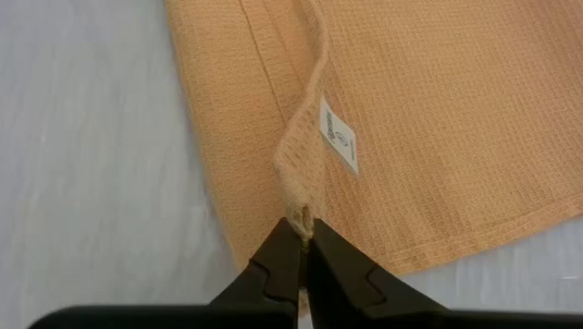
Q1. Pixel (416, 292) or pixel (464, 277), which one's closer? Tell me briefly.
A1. Should be pixel (416, 292).

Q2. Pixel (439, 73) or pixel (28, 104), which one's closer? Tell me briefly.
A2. Should be pixel (28, 104).

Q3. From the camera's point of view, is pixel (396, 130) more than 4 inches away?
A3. Yes.

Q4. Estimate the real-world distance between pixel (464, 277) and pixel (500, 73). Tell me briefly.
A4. Straight line: 4.6 inches.

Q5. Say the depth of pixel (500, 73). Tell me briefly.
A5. The camera is 8.3 inches from pixel (500, 73).

